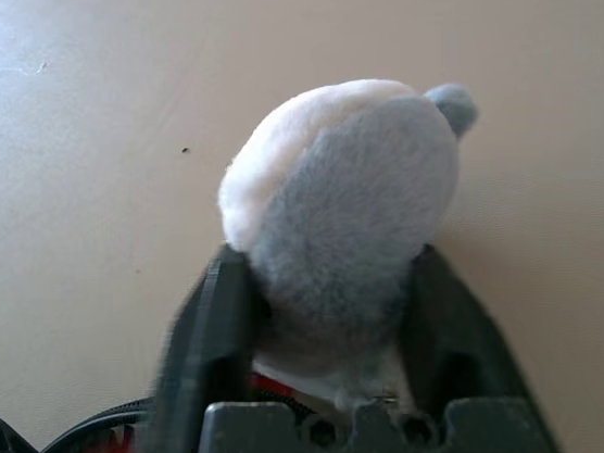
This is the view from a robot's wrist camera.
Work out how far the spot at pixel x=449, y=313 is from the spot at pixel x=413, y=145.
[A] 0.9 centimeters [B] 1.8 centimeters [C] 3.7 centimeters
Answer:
[C]
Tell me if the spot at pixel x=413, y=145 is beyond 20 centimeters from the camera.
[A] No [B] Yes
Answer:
[A]
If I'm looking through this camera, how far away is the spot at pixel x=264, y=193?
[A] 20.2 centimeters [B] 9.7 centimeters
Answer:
[B]
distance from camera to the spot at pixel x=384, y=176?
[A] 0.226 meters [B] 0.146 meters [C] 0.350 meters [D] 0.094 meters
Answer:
[D]
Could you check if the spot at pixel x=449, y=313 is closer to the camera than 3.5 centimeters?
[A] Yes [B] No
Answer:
[B]
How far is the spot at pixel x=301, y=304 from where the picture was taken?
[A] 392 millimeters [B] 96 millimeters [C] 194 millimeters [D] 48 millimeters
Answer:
[B]
